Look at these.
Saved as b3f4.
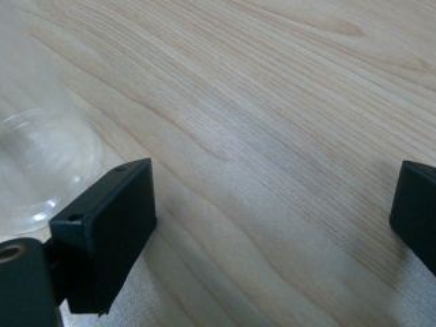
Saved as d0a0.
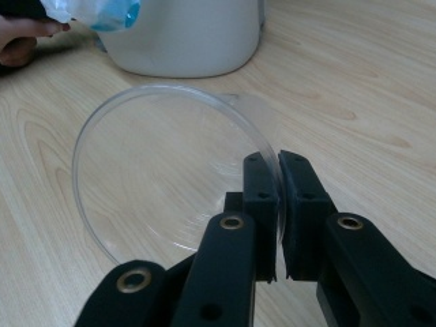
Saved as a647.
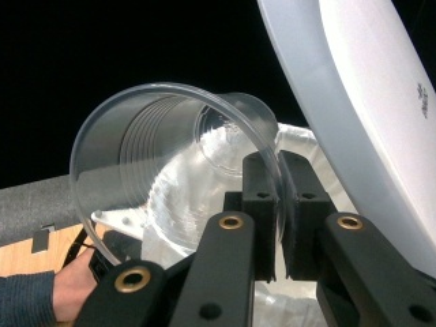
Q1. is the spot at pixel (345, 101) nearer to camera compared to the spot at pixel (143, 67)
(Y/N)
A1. Y.

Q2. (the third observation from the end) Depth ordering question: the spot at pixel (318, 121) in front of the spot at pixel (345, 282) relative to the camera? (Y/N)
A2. N.

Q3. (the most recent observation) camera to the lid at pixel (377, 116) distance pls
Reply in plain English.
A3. Measured from the camera, the lid at pixel (377, 116) is 9.2 cm away.

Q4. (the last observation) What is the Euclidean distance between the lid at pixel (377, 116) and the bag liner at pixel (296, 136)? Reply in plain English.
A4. The bag liner at pixel (296, 136) lies at a distance from the lid at pixel (377, 116) of about 20.4 cm.

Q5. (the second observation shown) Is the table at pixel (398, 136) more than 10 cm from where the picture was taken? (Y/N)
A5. Y.

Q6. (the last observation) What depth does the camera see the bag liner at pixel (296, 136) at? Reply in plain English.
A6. The range from the camera to the bag liner at pixel (296, 136) is 29.4 cm.

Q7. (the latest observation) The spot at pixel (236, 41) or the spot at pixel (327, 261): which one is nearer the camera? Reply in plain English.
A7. Checking the spot at pixel (236, 41) against the spot at pixel (327, 261), the one with less depth is the spot at pixel (327, 261).

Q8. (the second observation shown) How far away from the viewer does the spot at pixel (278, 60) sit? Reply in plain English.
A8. From where the picture was taken, the spot at pixel (278, 60) is about 32.5 cm away.

